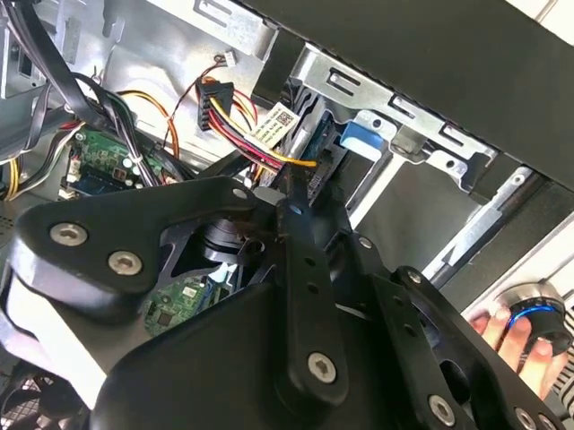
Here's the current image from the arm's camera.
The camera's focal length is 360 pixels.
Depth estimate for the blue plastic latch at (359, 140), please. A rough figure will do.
14 centimetres, roughly.
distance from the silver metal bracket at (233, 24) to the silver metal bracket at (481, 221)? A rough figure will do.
My estimate is 12 centimetres.
